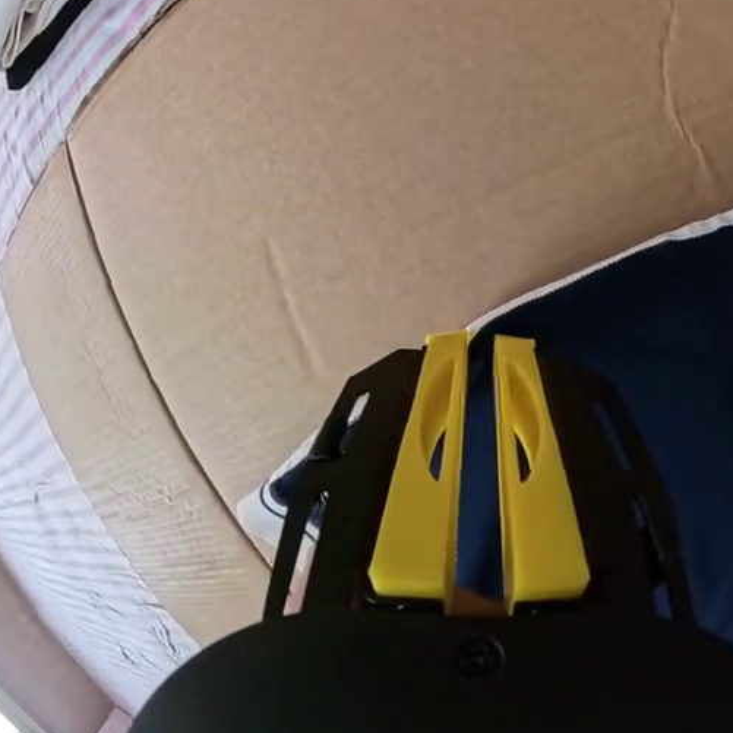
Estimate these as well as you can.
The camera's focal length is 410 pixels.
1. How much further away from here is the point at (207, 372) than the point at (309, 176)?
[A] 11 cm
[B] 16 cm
[A]
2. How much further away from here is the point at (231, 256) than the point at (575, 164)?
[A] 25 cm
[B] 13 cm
[B]
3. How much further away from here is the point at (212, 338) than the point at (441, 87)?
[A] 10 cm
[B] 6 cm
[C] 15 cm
[C]
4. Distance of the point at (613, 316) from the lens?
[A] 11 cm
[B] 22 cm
[B]
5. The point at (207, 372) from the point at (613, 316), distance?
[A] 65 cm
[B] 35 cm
[B]
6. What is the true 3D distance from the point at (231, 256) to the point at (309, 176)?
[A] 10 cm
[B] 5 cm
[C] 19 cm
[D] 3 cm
[A]
